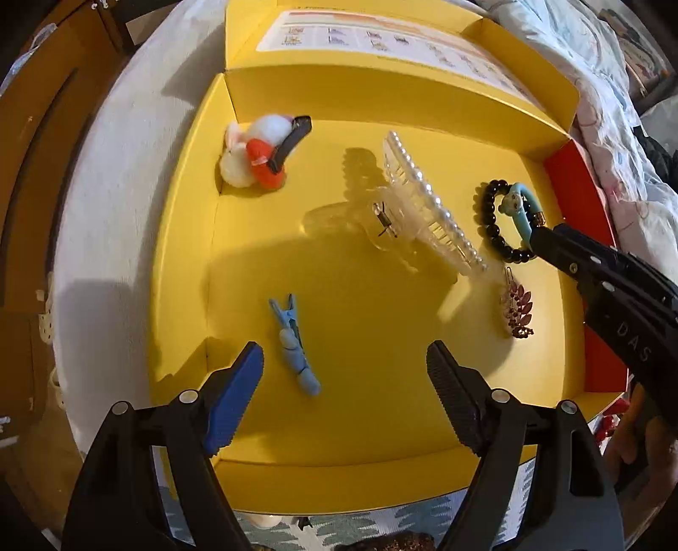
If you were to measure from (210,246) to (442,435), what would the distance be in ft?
0.628

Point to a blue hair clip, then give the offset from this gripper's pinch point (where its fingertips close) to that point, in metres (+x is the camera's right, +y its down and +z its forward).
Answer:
[294,343], offset (-0.024, 0.000, 0.001)

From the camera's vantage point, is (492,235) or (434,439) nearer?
(434,439)

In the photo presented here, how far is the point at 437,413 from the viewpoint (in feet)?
0.461

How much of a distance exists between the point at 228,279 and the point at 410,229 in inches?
4.35

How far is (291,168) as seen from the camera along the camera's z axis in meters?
0.169

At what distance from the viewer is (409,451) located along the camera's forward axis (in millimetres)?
134

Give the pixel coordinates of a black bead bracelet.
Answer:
(486,212)

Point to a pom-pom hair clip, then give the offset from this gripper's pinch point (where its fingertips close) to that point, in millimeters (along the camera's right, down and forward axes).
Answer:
(258, 153), offset (-47, -105, 2)

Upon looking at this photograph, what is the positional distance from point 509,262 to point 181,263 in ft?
0.697

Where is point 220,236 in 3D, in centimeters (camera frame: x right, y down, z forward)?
(-7.6, -2.5, 15.3)

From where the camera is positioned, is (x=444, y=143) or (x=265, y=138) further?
(x=444, y=143)

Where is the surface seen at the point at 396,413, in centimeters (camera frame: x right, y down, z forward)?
(3.3, 8.2, 13.9)

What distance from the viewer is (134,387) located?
123 mm

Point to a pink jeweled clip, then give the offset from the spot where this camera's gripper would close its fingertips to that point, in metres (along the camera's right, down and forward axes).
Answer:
(514,305), offset (0.120, -0.014, 0.021)

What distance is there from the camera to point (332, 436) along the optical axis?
13.3 cm

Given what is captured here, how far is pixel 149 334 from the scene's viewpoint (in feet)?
0.290

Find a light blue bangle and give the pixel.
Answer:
[519, 209]

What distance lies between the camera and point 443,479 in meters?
0.097

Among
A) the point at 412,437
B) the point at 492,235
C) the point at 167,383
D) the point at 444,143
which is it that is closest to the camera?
the point at 167,383

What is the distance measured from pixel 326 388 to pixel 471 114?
235mm

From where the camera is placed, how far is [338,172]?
0.172m

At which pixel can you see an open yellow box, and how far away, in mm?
(373,322), 150 mm
